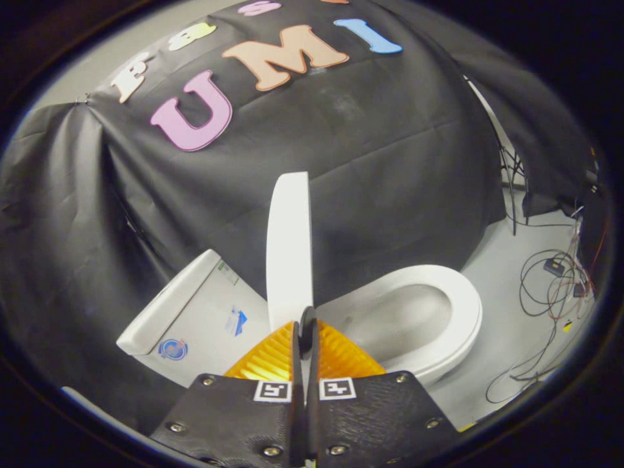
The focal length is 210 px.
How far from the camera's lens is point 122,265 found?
1.482 feet

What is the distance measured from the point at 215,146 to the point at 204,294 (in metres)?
0.56

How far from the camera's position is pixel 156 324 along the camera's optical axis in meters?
0.23

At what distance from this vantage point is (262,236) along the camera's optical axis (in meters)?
0.75

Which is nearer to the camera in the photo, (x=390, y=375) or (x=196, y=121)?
(x=390, y=375)

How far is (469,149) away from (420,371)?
2.728 ft

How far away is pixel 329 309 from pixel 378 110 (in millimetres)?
723

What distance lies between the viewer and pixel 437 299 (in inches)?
15.11

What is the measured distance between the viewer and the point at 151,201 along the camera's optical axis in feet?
2.01

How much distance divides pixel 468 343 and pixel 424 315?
15.5cm

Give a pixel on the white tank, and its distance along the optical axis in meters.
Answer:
(190,312), 0.301 meters

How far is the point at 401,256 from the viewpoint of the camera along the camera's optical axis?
30.20 inches

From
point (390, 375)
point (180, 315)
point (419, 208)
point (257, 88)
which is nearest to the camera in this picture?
point (390, 375)

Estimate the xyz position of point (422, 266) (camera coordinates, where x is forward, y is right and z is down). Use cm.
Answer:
(45.6, 26.4, 8.7)

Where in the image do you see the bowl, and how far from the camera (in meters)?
(403, 318), 0.428 meters

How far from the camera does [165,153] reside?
2.007 ft

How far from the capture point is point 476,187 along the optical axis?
0.65 metres

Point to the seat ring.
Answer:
[465, 312]

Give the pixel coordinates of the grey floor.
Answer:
(501,260)

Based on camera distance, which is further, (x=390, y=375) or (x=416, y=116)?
(x=416, y=116)

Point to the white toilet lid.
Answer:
(288,247)

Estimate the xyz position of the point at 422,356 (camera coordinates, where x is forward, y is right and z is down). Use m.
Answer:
(0.277, 0.197, 0.243)
